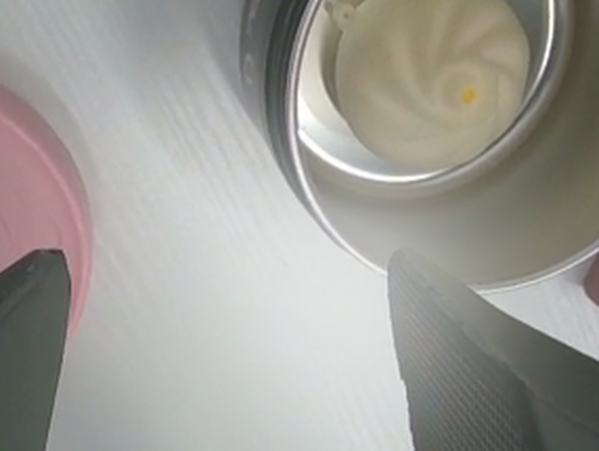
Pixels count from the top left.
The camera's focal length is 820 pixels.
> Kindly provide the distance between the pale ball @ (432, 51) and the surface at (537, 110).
6.6 centimetres
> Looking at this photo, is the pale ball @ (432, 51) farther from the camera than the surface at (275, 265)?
no
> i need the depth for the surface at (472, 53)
23.2 centimetres
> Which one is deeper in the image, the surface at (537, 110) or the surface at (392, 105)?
the surface at (537, 110)
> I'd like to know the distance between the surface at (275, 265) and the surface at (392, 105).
7.9 centimetres
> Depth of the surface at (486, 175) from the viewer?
28.2 centimetres
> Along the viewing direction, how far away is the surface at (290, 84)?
19.3 centimetres
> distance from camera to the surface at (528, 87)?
28.0 centimetres
